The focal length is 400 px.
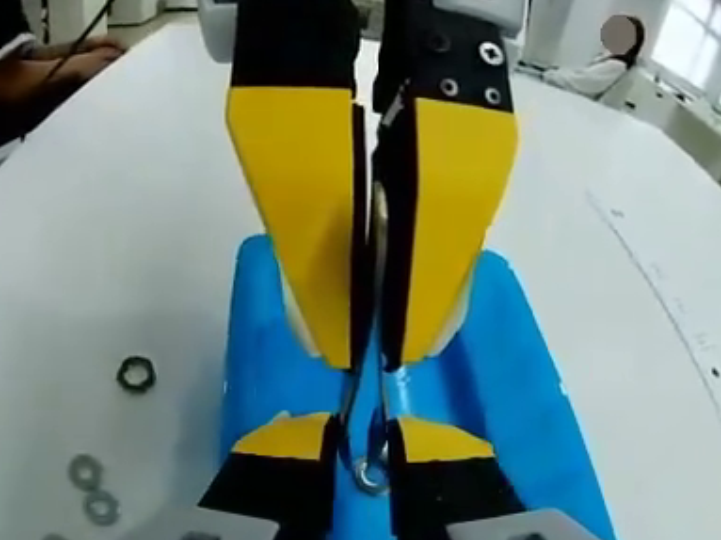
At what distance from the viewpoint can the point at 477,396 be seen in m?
0.181

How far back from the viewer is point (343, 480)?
0.145m

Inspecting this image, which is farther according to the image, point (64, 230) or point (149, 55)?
point (149, 55)

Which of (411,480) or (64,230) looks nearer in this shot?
(411,480)

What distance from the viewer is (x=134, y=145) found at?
0.283 m

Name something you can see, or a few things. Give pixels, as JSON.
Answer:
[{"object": "washer", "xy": [369, 478]}]

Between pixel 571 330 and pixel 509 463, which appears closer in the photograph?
pixel 509 463

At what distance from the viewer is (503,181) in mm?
68

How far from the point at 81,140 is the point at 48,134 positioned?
0.049 metres

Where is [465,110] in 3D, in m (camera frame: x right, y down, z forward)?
(0.019, -0.029, 0.066)

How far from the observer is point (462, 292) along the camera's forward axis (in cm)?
7.3

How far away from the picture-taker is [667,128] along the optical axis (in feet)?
6.756

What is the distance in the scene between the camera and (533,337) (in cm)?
15.3

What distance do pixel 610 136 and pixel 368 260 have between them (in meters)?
0.707

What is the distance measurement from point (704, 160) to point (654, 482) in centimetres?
300.1

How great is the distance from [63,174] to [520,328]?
0.325 metres

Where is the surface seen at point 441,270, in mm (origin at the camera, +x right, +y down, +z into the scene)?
(14, 0, 69)

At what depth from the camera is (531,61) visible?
11.807ft
